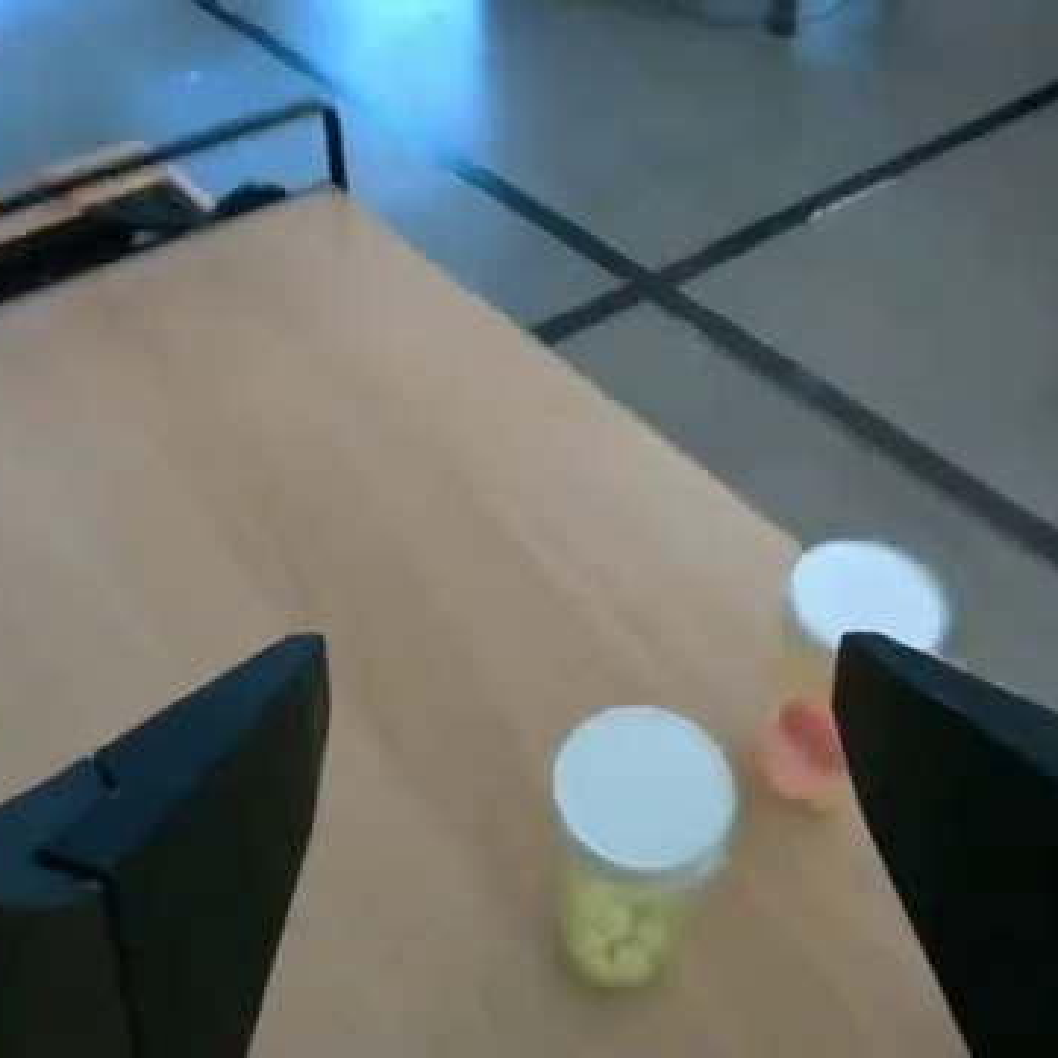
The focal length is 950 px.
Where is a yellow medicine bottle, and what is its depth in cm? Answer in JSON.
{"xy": [642, 768], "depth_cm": 14.0}
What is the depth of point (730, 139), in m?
2.410
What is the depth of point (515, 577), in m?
0.242
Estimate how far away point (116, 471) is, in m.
0.267
